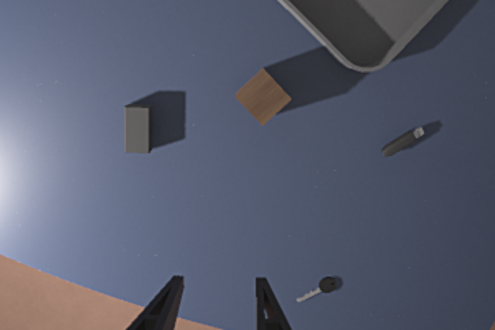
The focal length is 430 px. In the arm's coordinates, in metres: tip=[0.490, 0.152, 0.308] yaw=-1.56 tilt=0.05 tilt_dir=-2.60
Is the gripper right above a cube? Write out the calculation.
Cube: pixel (263, 96)
Spot straight below the gripper: (233, 115)
Offset right in the picture ~ 0.028 m
Offset up in the picture ~ 0.025 m
Picture right, in the arm's axes = (cos(yaw), sin(yaw)) = (cos(-1.56), sin(-1.56)) = (0.011, -1.000)
Picture up, in the arm's axes = (-sin(yaw), cos(yaw)) = (1.000, 0.011)
Move = offset right * picture right + offset up * picture up = 0.028 * (0.011, -1.000) + 0.025 * (1.000, 0.011) = (0.025, -0.028) m
Goal = tip + move = (0.490, 0.152) + (0.025, -0.028) = (0.515, 0.124) m
Distance to move = sqrt(0.025**2 + (-0.028)**2) = 0.038 m
Lined up (within 0.02 m)? 0.038 >= 0.02, so no
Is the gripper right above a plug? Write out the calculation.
Plug: pixel (401, 141)
Spot straight below the gripper: (233, 115)
Offset right in the picture ~ 0.180 m
Offset up in the picture ~ -0.026 m
Picture right, in the arm's axes = (cos(yaw), sin(yaw)) = (cos(-1.56), sin(-1.56)) = (0.011, -1.000)
Picture up, in the arm's axes = (-sin(yaw), cos(yaw)) = (1.000, 0.011)
Move = offset right * picture right + offset up * picture up = 0.180 * (0.011, -1.000) + (-0.026) * (1.000, 0.011) = (-0.024, -0.180) m
Goal = tip + move = (0.490, 0.152) + (-0.024, -0.180) = (0.466, -0.028) m
Distance to move = sqrt((-0.024)**2 + (-0.180)**2) = 0.182 m
Lined up (within 0.02 m)? 0.182 >= 0.02, so no
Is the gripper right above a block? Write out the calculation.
Block: pixel (138, 128)
Spot straight below the gripper: (233, 115)
Offset right in the picture ~ -0.097 m
Offset up in the picture ~ -0.009 m
Picture right, in the arm's axes = (cos(yaw), sin(yaw)) = (cos(-1.56), sin(-1.56)) = (0.011, -1.000)
Picture up, in the arm's axes = (-sin(yaw), cos(yaw)) = (1.000, 0.011)
Move = offset right * picture right + offset up * picture up = -0.097 * (0.011, -1.000) + (-0.009) * (1.000, 0.011) = (-0.010, 0.097) m
Goal = tip + move = (0.490, 0.152) + (-0.010, 0.097) = (0.480, 0.249) m
Distance to move = sqrt((-0.010)**2 + 0.097**2) = 0.098 m
Lined up (within 0.02 m)? 0.098 >= 0.02, so no
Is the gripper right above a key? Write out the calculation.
Key: pixel (323, 288)
Spot straight below the gripper: (233, 115)
Offset right in the picture ~ 0.106 m
Offset up in the picture ~ -0.207 m
Picture right, in the arm's axes = (cos(yaw), sin(yaw)) = (cos(-1.56), sin(-1.56)) = (0.011, -1.000)
Picture up, in the arm's axes = (-sin(yaw), cos(yaw)) = (1.000, 0.011)
Move = offset right * picture right + offset up * picture up = 0.106 * (0.011, -1.000) + (-0.207) * (1.000, 0.011) = (-0.206, -0.108) m
Goal = tip + move = (0.490, 0.152) + (-0.206, -0.108) = (0.284, 0.044) m
Distance to move = sqrt((-0.206)**2 + (-0.108)**2) = 0.233 m
Lined up (within 0.02 m)? 0.233 >= 0.02, so no
